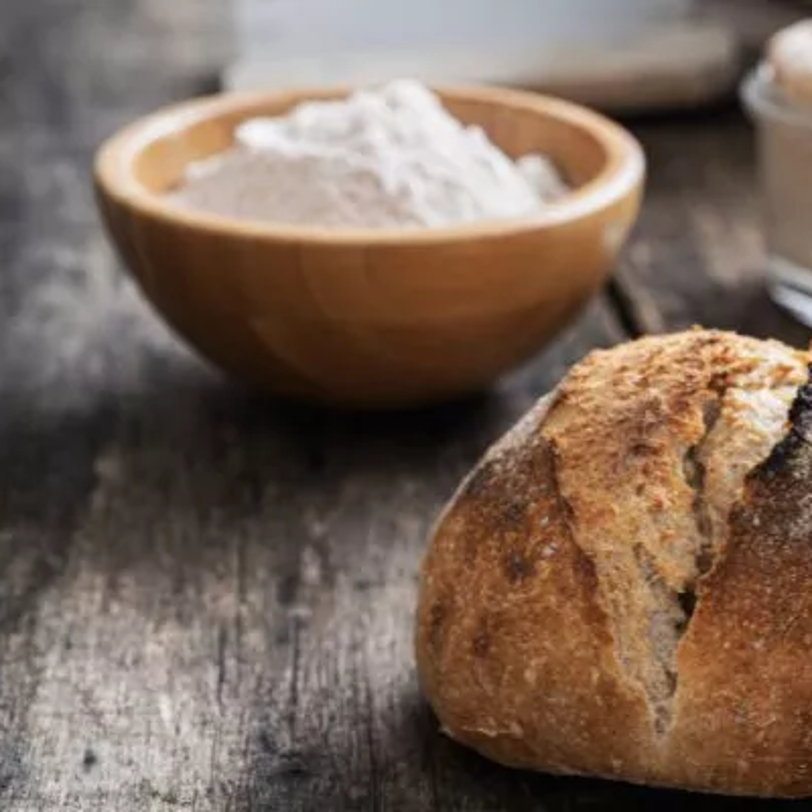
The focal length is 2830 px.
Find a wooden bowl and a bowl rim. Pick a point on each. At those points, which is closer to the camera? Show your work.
Wooden bowl: pixel (370, 275), depth ≈ 73.2 cm
Bowl rim: pixel (224, 104), depth ≈ 81.2 cm
Comparison: 73.2 < 81.2
Closer: wooden bowl
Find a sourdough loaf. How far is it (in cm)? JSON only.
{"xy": [721, 575], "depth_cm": 60.6}
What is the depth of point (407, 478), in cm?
75.1
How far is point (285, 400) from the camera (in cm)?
79.4
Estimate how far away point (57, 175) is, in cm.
98.1
